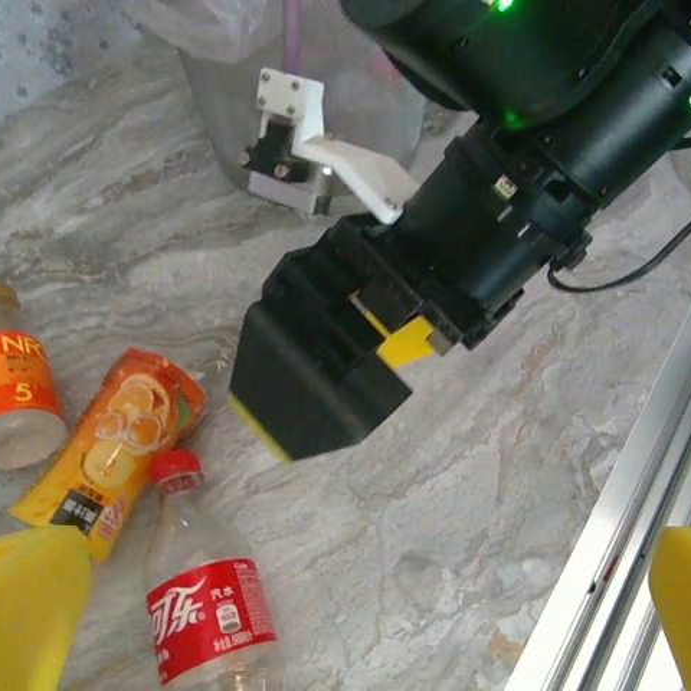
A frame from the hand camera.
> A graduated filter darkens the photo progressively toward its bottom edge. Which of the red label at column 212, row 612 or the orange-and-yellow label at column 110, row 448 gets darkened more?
The red label
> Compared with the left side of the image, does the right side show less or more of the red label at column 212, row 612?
Less
